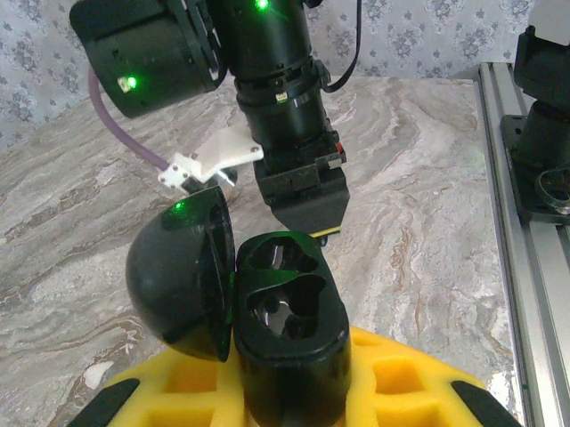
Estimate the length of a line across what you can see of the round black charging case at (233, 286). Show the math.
Actual span ~ 4.7 cm
Endpoints: (154, 218), (349, 386)
Span in pixels = sqrt((349 - 154)**2 + (386 - 218)**2) = 257 px
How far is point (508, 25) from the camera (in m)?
0.576
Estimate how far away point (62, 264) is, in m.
0.353
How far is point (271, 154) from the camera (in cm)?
25.0
